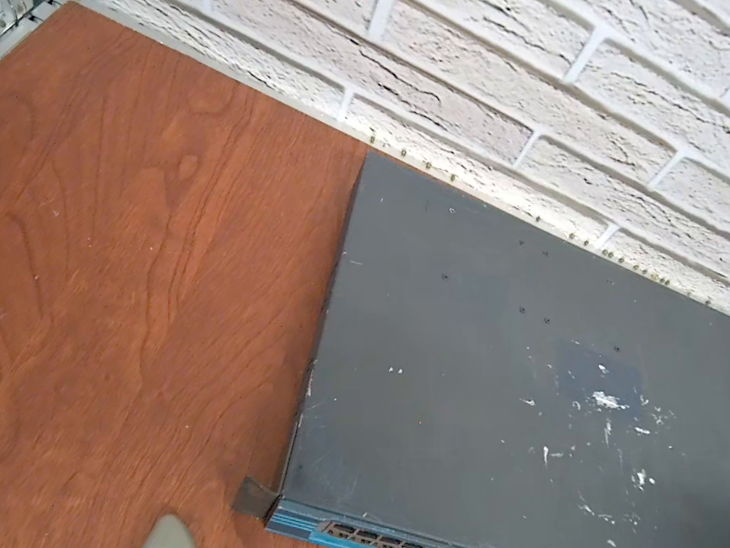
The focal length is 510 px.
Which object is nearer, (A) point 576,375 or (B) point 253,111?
(A) point 576,375

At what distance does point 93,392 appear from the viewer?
0.302 m

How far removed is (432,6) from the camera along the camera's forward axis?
18.35 inches

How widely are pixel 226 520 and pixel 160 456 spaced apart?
0.051 m

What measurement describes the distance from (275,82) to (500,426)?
0.390 meters

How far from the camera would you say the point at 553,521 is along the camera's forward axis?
29.1cm

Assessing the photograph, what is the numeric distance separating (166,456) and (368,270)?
17.0 centimetres

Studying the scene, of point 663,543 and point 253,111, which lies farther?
point 253,111

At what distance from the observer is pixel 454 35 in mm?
475

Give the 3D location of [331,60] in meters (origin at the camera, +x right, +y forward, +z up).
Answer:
(-0.029, 0.518, 0.182)

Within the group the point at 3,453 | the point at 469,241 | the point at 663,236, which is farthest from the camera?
the point at 663,236

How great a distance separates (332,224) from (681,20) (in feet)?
1.048

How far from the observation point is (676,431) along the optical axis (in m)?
0.366

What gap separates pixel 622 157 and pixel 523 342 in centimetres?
24.6

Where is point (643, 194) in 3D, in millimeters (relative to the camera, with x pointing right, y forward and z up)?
(288, 522, 74)

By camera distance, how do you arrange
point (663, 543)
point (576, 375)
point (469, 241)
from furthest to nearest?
1. point (469, 241)
2. point (576, 375)
3. point (663, 543)

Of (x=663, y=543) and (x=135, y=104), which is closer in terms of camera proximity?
(x=663, y=543)

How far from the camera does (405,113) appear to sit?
533 mm

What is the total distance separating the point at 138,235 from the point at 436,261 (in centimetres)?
21.3

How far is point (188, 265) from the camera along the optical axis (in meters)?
0.375

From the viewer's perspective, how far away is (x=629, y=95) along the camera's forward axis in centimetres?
47.0

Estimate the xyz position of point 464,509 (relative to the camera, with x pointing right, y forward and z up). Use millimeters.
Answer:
(58, 279, -130)

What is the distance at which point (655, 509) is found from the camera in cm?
31.8
